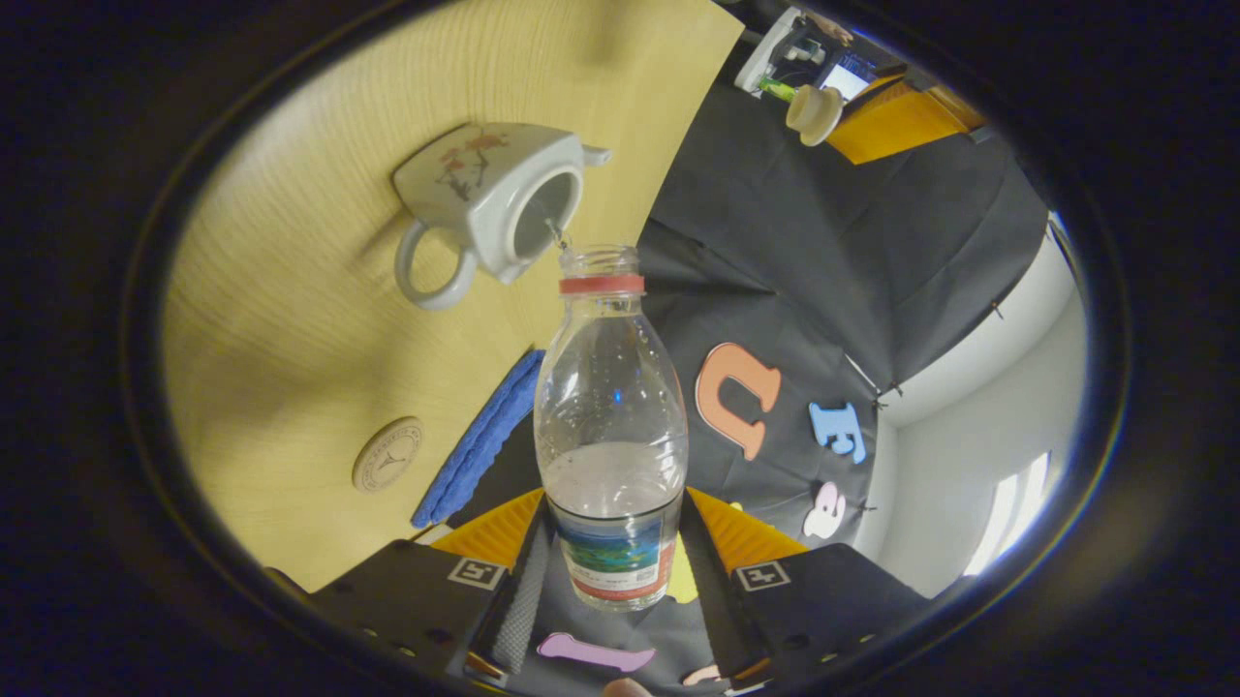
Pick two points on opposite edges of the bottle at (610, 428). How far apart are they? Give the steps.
True span ≈ 5.3 cm
Edges: (534, 435), (686, 422)
Apparent span = √((686 − 534)² + (435 − 422)²) = 153 px
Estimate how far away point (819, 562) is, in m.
0.06
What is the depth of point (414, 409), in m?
0.23
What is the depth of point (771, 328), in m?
0.82
